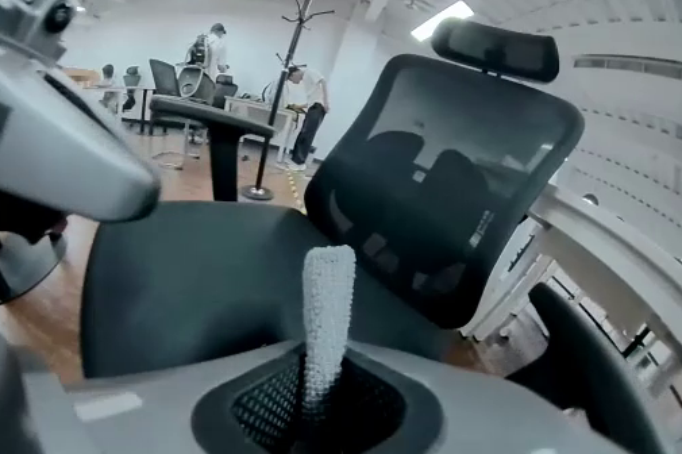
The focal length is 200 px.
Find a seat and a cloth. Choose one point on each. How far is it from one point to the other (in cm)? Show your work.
Seat: pixel (196, 261), depth ≈ 24.2 cm
Cloth: pixel (328, 296), depth ≈ 9.1 cm
Offset in the image plane ≈ 17.3 cm
Depth offset = 24.2 - 9.1 = 15.1 cm
Distance = √(offset in the image plane² + depth offset²) = √(17.3² + 15.1²) = 23.0 cm
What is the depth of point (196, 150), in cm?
221.2
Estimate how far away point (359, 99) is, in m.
3.05
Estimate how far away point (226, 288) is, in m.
0.23
